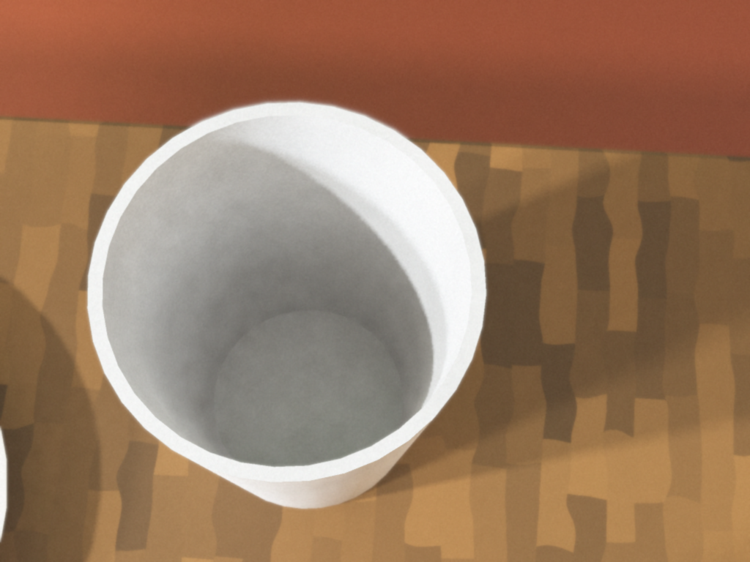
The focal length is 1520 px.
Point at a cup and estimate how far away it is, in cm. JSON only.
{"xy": [288, 298], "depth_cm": 41.4}
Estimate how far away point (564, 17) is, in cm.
118.4
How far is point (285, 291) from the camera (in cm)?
40.9
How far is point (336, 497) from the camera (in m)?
0.380
